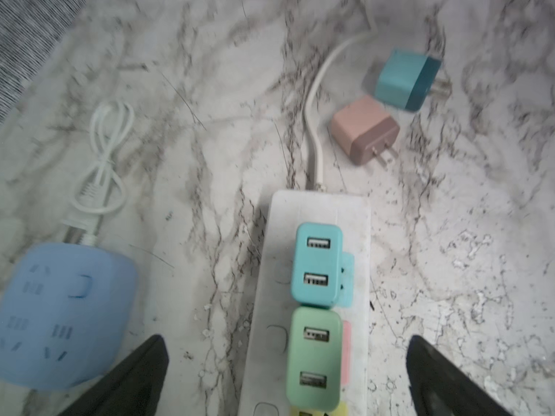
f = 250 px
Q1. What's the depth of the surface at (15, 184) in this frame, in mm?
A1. about 264 mm

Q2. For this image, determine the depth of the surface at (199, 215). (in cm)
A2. about 22.4 cm

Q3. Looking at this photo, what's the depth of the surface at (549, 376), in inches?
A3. about 6.1 in

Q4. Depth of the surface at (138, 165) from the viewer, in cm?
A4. about 25.0 cm

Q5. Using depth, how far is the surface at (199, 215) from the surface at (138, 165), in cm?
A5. about 8.8 cm

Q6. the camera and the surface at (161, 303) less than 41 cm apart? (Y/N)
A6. Y

